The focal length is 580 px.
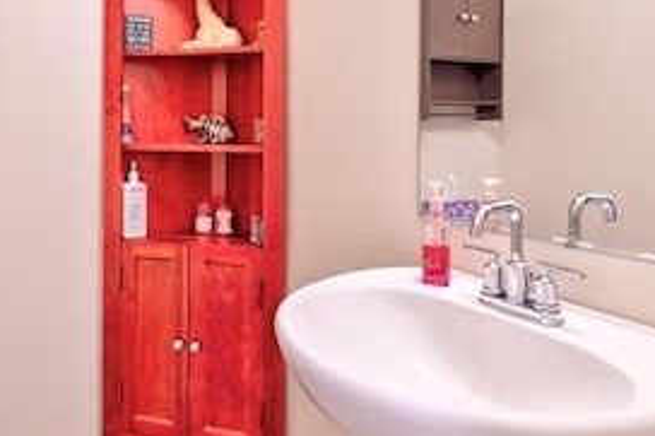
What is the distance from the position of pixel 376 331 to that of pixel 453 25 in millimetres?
714

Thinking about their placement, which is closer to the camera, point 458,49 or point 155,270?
point 458,49

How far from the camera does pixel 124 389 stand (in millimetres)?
2058

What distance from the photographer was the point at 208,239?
2006mm

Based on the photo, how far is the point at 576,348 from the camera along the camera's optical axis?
1.04 metres

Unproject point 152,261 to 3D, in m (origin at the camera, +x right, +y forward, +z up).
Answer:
(-0.62, 1.99, -0.14)

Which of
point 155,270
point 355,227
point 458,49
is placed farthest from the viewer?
point 155,270

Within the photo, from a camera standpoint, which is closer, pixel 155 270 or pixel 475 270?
pixel 475 270

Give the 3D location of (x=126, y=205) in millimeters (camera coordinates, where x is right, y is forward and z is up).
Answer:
(-708, 1940, 46)

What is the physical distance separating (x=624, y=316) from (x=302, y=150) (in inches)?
38.3

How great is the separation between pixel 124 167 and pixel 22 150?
1.14 feet

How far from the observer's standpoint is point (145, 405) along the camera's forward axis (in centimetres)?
207

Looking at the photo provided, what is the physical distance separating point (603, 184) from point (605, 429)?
51cm

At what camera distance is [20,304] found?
6.18 feet

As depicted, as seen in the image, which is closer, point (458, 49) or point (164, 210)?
point (458, 49)

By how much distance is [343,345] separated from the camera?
4.07 feet

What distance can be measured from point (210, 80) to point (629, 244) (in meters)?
1.50

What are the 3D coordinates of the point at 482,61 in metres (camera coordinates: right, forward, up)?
(0.33, 1.36, 0.36)

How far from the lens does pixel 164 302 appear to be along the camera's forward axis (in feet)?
6.58

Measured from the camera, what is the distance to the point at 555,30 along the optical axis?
1.22m

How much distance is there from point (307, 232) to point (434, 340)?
65 centimetres

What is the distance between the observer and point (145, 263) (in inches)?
78.2

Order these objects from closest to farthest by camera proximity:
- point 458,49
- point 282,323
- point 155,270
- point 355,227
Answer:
point 282,323, point 458,49, point 355,227, point 155,270
